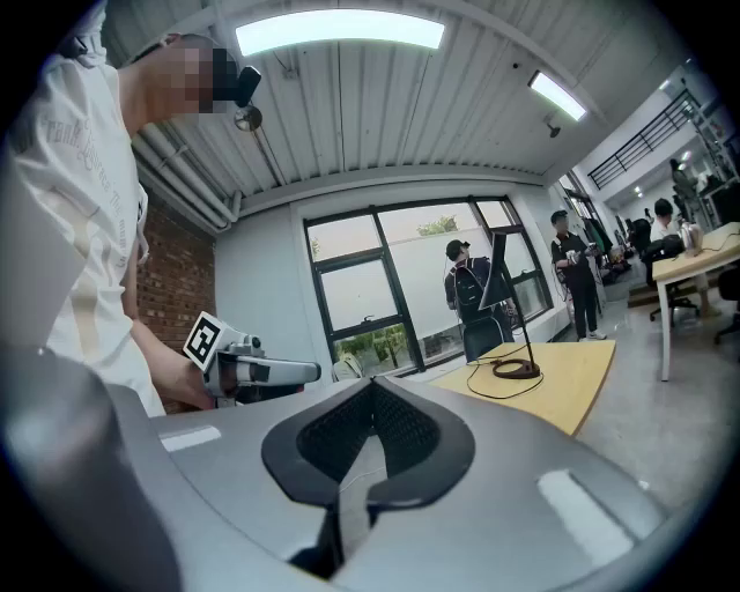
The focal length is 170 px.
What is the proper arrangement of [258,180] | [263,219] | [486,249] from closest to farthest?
[258,180], [263,219], [486,249]

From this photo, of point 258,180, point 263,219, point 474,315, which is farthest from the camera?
point 263,219

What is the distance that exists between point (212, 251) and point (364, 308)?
2056 mm

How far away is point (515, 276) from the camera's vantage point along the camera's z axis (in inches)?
90.61

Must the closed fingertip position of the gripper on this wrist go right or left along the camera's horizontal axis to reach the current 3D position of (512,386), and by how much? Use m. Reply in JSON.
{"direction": "right", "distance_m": 0.496}

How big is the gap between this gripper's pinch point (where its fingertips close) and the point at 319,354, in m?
1.719

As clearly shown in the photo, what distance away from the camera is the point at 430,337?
2081 mm

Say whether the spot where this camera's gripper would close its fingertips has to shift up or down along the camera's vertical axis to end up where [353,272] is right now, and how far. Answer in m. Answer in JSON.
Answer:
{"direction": "up", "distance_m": 0.308}

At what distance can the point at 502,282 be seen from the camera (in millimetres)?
557

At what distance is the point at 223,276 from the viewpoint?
1726 mm

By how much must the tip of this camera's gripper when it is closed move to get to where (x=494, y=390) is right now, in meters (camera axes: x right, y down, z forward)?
(0.444, 0.294, 0.395)

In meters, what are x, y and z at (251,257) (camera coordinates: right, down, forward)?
(-1.411, -0.420, 1.803)

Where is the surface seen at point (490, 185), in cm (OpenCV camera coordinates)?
(195.9, -176.8, 228.5)

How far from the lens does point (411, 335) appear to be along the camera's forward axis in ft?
6.466

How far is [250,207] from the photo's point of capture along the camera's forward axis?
5.721 ft

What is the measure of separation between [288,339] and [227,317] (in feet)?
2.633

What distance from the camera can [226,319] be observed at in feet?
5.361

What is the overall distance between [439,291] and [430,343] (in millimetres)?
673

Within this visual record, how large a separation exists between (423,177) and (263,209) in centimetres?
216.5

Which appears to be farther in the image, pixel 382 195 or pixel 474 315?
pixel 382 195

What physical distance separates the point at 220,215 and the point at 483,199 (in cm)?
390.1

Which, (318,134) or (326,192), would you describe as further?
(326,192)

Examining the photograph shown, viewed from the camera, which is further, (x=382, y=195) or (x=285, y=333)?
(x=382, y=195)

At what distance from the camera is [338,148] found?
1.575 m

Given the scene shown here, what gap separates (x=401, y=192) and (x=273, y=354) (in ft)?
8.232

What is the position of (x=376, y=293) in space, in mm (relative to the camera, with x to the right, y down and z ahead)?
(57, 1, 2107)

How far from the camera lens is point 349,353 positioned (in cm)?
195.7
